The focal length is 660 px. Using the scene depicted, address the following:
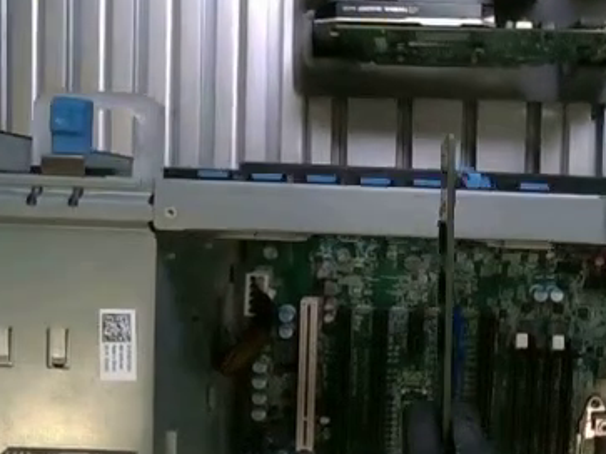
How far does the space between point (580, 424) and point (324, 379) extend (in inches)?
6.02

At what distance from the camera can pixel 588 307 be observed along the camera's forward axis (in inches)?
14.48

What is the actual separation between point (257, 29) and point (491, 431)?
277 mm

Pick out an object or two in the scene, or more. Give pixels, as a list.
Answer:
- ram (449, 296)

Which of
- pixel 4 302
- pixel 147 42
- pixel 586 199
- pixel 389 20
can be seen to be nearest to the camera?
pixel 586 199

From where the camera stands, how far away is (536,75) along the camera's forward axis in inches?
15.00

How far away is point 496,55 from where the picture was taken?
34.7cm

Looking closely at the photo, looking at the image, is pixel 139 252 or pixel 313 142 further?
pixel 313 142

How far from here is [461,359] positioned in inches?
14.81

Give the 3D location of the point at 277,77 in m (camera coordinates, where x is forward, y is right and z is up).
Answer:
(0.401, -0.014, 0.090)

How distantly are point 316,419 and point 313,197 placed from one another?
0.641 feet

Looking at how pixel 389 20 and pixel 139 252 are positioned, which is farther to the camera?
pixel 389 20

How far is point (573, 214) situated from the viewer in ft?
0.73

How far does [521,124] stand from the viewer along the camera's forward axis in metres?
0.39

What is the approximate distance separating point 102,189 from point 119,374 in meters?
0.07

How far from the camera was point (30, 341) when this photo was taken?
24.4 cm

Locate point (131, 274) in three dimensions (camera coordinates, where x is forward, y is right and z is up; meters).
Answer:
(0.241, -0.060, -0.017)

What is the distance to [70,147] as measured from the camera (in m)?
0.25
